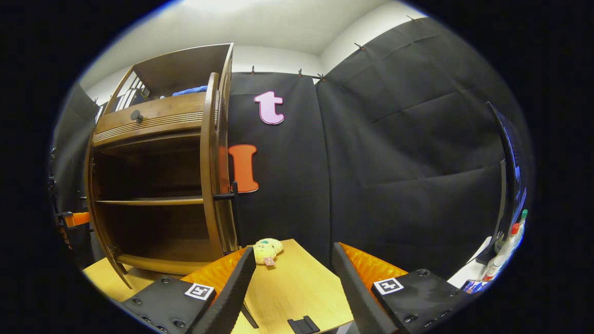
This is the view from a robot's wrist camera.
Question: Kindly provide the distance between the yellow plush toy @ <265, 248> and the light wooden table @ <287, 301>.
Answer: 0.391 m

Question: Kindly provide the distance between pixel <265, 123> and pixel <280, 237>.
Answer: 0.914 m

Question: Kindly provide the distance between pixel <291, 143> and pixel <359, 238>.
Answer: 0.841 m

